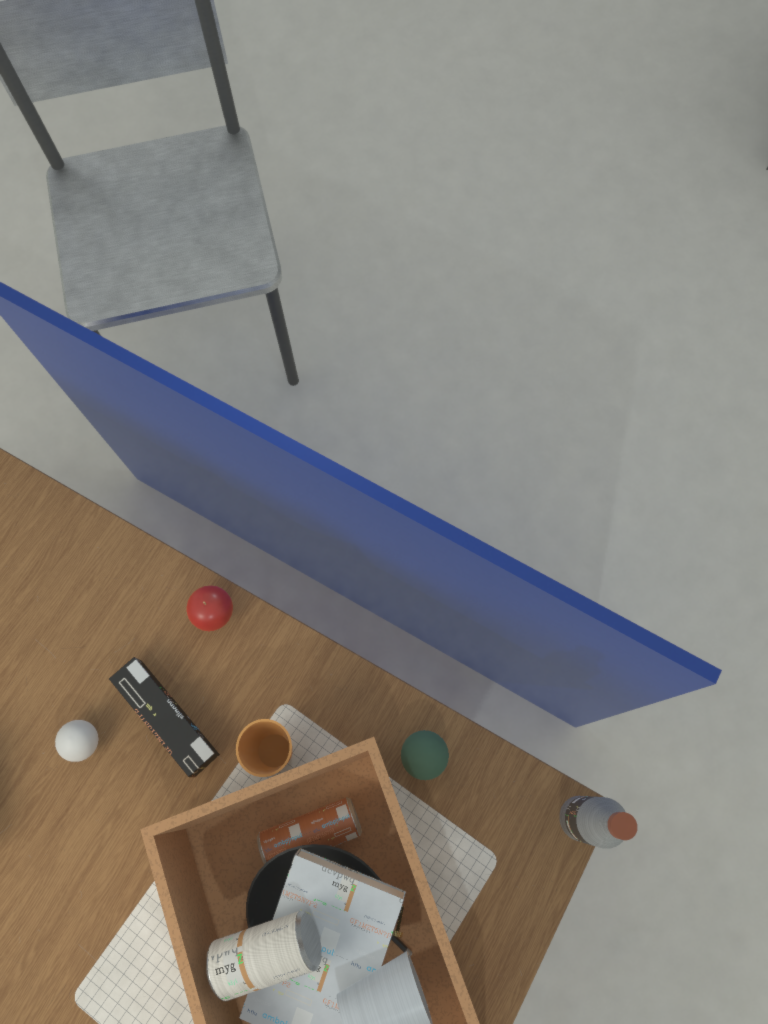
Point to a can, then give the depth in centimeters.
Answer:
(312, 829), 112.1 centimeters

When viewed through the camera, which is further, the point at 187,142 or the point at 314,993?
the point at 187,142

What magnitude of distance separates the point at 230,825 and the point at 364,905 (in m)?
0.249

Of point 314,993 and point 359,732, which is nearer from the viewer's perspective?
point 314,993

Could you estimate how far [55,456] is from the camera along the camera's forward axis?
2.090 meters

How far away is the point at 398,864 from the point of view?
1.155 m

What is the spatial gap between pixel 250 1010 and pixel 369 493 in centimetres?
65.5

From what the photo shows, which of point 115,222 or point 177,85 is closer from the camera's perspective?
point 115,222

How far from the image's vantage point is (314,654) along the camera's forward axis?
1249mm

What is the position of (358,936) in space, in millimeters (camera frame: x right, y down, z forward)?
(-31, 509, 1014)

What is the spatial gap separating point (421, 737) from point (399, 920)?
228 mm

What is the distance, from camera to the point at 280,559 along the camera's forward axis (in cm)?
199.0

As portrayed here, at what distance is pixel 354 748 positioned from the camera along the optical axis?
1.042 meters

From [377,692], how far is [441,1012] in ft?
1.372

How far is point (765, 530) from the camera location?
2.015 m

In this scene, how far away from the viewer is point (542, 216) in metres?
2.291

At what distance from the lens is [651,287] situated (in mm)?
2221

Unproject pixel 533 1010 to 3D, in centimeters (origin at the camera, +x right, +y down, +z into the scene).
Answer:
(30.2, 100.7, 171.0)
